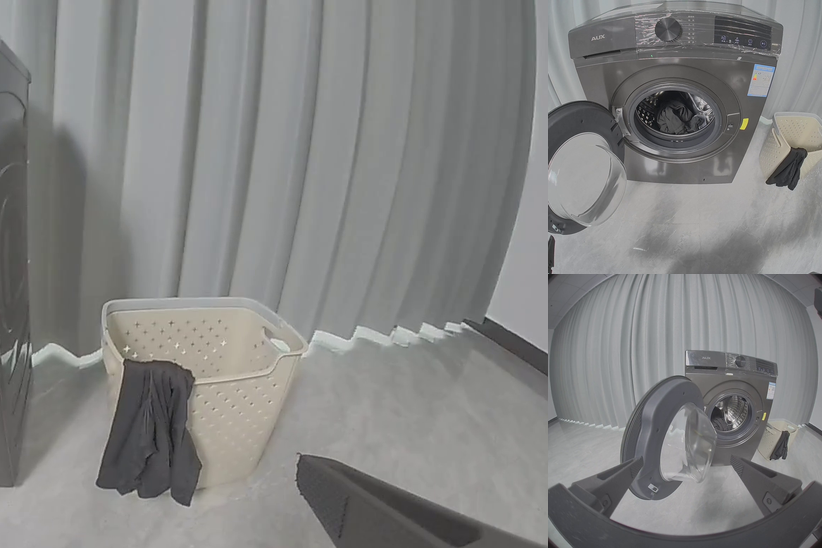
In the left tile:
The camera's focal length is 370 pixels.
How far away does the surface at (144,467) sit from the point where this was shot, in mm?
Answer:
538 mm.
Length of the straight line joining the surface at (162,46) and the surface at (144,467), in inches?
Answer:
39.9 in.
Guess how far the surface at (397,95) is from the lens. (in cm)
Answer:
128.6 cm.
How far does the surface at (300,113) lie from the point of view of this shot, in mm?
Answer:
1125 mm.
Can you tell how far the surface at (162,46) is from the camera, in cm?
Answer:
88.0 cm.
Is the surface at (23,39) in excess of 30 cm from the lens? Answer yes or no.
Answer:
Yes.
